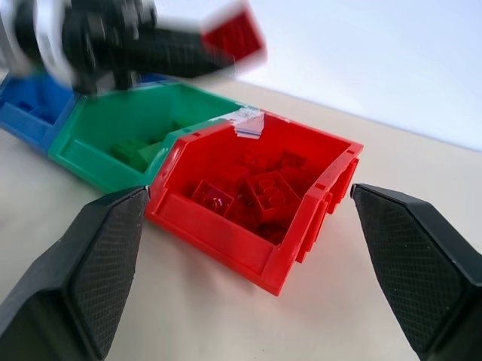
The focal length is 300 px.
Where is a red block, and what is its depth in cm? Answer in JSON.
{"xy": [258, 238], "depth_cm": 19.8}
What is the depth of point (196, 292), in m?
0.210
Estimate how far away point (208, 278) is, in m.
0.223
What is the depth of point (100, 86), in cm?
19.5
